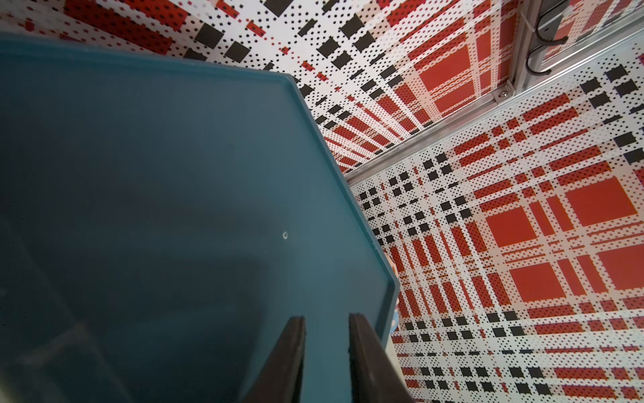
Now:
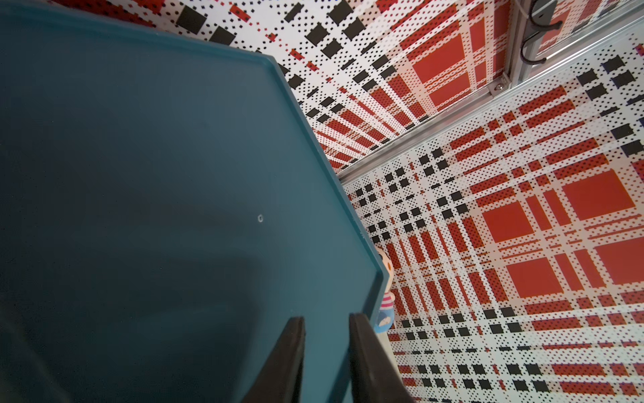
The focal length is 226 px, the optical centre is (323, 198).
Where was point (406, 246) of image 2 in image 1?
[410, 250]
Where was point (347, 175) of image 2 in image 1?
[351, 179]
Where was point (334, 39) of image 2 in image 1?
[344, 52]
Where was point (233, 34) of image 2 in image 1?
[248, 48]
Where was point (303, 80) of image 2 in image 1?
[312, 89]
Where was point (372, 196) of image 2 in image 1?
[376, 200]
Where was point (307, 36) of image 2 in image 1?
[318, 49]
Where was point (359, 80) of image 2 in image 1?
[367, 88]
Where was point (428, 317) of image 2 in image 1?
[431, 319]
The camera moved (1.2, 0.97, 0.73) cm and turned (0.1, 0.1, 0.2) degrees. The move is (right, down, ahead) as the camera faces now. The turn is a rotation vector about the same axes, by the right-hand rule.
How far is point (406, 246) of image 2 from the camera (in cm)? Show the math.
Same point in image 1: (410, 250)
Lens distortion: small
Corrected for the turn = (410, 250) rotated by (-0.1, -0.1, -0.2) degrees = (410, 250)
Shift in x = 410 - 406 = 4 px, too small to triangulate
Estimated depth ≈ 61.5 cm
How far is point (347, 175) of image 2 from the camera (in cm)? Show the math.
Same point in image 1: (351, 179)
Lens distortion: small
Corrected for the turn = (351, 179) rotated by (-0.1, -0.1, -0.2) degrees = (351, 179)
Shift in x = 351 - 347 = 4 px, too small to triangulate
Estimated depth ≈ 68.3 cm
